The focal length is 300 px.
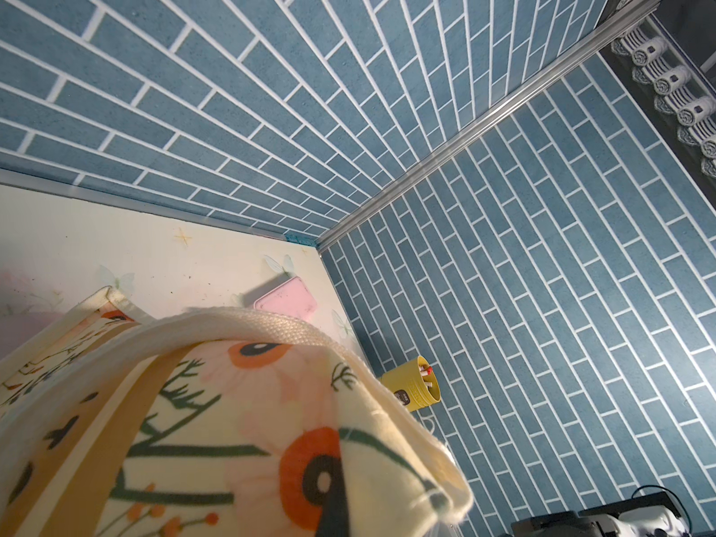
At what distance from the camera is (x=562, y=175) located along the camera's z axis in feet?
2.467

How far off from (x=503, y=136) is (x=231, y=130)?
26.48 inches

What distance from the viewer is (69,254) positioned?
13.82 inches

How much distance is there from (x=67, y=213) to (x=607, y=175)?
1010 mm

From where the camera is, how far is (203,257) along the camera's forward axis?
20.54 inches

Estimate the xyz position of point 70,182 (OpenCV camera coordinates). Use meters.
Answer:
(-0.389, -0.108, 0.411)

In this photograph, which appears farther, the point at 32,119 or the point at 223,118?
the point at 223,118

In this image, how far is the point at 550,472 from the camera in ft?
2.441

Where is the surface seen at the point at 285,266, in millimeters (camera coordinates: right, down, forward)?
(-177, -1, 725)

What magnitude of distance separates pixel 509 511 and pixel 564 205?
76.3cm

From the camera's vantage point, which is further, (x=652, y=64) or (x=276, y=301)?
(x=652, y=64)

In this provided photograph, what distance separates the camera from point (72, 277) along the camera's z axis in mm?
342

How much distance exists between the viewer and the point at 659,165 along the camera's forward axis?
26.93 inches

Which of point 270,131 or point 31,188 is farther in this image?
point 270,131

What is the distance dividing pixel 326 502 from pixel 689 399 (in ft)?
3.167

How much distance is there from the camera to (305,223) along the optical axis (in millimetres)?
848

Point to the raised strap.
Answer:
(239,325)

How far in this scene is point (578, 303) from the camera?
73.1cm
